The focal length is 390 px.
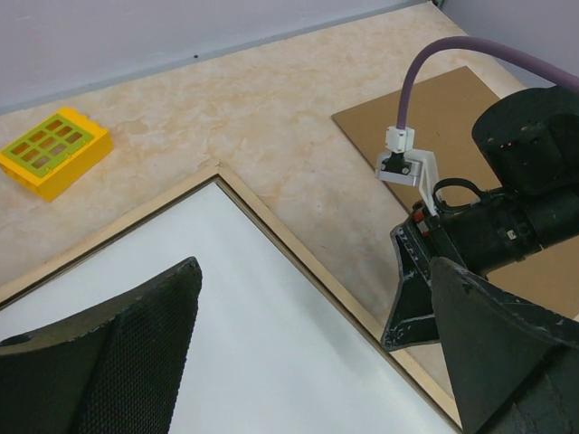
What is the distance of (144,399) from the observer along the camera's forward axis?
4.01 inches

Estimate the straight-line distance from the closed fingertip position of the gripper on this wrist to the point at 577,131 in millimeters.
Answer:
197

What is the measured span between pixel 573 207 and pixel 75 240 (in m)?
0.46

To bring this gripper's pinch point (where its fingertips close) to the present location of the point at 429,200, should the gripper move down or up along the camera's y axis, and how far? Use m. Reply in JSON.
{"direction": "up", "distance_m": 0.033}

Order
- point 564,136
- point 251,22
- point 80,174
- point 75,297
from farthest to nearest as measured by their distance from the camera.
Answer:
1. point 251,22
2. point 80,174
3. point 75,297
4. point 564,136

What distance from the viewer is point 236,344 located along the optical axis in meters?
0.40

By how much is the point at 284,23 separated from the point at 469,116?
345 mm

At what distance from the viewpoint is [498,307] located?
0.297ft

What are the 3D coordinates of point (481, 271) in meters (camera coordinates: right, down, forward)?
(0.155, 0.044, 0.304)

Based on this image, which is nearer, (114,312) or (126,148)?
(114,312)

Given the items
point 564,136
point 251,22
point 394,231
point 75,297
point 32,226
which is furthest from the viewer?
point 251,22

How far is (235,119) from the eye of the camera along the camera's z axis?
54.5 centimetres

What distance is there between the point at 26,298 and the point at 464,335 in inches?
16.41

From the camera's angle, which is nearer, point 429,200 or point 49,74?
point 429,200

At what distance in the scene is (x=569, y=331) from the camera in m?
0.07

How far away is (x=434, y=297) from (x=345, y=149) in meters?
0.42

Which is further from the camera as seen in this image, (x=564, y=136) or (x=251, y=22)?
(x=251, y=22)

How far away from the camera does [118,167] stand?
480 mm

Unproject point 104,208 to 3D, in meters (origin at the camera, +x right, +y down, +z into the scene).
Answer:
(-0.207, -0.010, 0.452)

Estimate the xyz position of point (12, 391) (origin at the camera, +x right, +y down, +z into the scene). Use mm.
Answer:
(-40, 25, 59)

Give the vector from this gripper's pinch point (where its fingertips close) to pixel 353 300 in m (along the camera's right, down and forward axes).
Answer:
(0.059, 0.070, 0.266)

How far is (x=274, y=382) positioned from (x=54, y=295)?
23.2 cm

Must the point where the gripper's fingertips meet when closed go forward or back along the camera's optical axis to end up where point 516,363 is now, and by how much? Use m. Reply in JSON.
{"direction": "back", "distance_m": 0.067}

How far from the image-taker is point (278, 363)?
39.4 centimetres

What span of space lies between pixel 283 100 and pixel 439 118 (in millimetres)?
247

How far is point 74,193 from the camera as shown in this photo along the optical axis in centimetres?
45.6

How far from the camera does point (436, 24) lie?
738 millimetres
